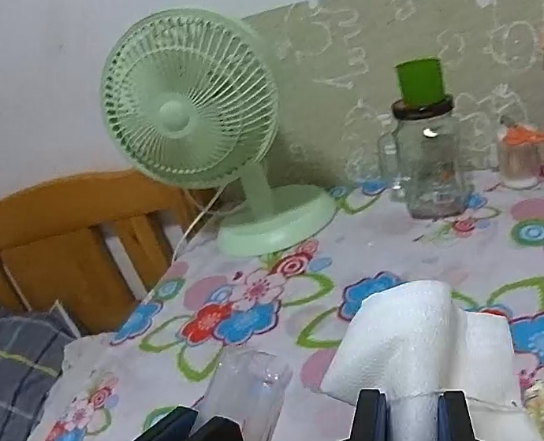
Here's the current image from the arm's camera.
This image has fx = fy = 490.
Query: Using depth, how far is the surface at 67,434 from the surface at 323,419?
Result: 27.9cm
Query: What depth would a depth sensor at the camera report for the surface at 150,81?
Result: 50.7cm
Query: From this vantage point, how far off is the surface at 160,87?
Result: 50.4cm
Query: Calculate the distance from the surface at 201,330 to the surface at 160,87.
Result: 26.2cm
